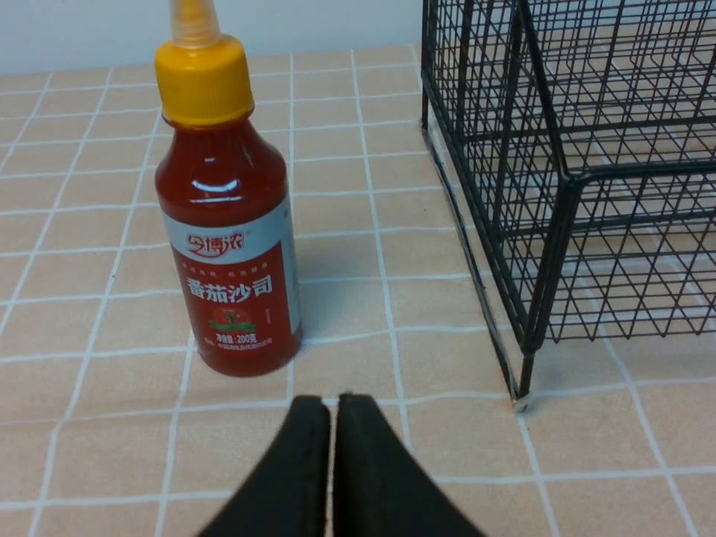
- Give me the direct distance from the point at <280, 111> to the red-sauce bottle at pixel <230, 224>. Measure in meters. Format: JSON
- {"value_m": 0.267}
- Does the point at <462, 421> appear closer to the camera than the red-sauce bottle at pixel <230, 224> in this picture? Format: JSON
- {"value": false}
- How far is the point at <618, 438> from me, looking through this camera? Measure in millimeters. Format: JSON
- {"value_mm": 281}
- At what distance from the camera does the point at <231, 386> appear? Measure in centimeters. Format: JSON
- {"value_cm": 30.2}
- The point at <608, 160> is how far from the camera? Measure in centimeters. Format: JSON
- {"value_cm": 43.1}
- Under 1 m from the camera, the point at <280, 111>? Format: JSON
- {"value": true}
